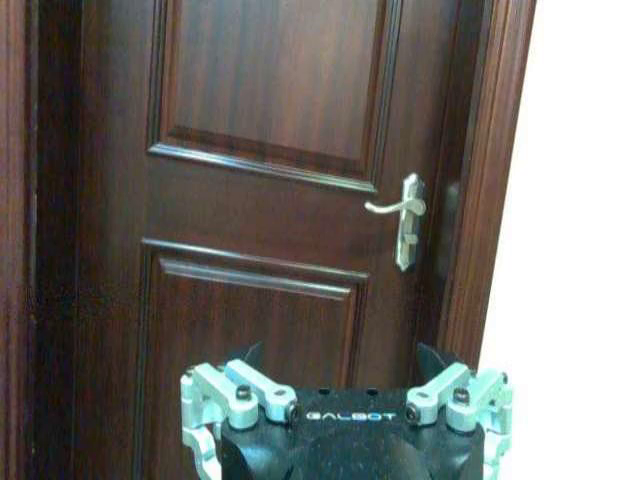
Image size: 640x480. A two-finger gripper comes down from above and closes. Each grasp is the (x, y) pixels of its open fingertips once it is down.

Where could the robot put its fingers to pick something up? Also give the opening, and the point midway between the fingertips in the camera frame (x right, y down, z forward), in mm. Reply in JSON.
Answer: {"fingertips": [[391, 216], [392, 195]], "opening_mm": 30, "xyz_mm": [127, -54, 613]}

